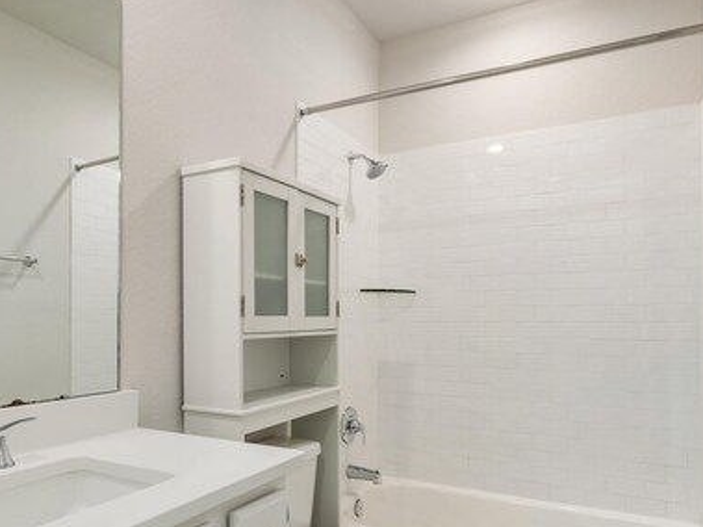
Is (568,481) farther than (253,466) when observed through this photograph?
Yes

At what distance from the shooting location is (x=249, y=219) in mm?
1490

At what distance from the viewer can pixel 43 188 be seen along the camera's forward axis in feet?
4.04

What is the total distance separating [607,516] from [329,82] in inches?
88.2

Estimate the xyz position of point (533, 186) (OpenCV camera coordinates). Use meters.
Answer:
(0.85, -0.35, 2.51)

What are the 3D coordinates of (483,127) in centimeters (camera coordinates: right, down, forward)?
(64, -65, 264)

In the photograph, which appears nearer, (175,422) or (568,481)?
(175,422)

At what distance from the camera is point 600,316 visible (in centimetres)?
231

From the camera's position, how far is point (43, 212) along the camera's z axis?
1224mm

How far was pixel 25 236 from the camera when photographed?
3.89 ft

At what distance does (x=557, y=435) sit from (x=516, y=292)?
2.22 ft

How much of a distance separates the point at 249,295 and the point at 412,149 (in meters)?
1.61

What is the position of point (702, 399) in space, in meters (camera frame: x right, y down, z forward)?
(1.40, 0.55, 2.07)

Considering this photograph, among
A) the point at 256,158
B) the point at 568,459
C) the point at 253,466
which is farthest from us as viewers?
the point at 568,459

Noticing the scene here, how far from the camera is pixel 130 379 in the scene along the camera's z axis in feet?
4.42

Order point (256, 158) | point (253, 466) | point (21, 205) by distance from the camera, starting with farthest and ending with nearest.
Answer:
point (256, 158) → point (21, 205) → point (253, 466)

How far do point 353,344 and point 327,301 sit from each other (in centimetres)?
61

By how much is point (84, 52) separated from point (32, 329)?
70cm

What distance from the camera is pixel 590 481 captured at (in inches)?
87.9

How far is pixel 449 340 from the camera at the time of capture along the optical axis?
8.48 feet

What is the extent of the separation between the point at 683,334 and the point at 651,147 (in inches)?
31.7

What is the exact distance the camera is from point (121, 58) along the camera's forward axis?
4.64 feet
